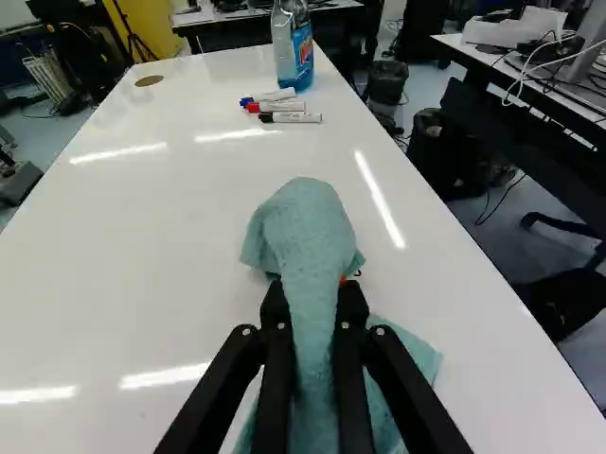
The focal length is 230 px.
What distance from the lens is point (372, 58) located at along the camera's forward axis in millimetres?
2804

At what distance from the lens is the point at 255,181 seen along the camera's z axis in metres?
0.33

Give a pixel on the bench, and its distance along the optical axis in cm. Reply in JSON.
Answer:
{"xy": [143, 285], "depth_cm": 22.8}

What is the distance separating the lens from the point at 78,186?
0.33m

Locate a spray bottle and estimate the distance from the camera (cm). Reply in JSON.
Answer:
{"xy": [292, 49], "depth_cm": 44.7}

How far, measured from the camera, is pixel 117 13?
2.59m

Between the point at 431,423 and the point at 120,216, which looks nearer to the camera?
the point at 431,423

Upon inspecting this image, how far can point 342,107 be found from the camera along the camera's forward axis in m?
0.46

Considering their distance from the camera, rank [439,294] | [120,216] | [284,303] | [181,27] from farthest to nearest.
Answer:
[181,27] > [120,216] > [439,294] > [284,303]

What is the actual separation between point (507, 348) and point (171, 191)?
0.41 meters

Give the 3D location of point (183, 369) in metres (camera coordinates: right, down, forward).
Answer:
(-0.104, 0.107, 0.181)

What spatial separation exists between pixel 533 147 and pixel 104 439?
0.86 m

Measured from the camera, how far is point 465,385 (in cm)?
17.0

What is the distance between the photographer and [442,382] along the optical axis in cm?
17.1

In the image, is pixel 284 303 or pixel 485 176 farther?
pixel 485 176

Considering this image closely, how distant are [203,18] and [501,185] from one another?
2.06 metres

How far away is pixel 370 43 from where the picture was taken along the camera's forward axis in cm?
262.3

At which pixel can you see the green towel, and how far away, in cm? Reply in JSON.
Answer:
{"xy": [305, 228], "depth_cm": 15.5}

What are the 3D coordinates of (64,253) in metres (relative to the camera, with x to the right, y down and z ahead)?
(-0.286, 0.019, 0.255)

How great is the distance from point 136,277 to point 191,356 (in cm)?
11.0
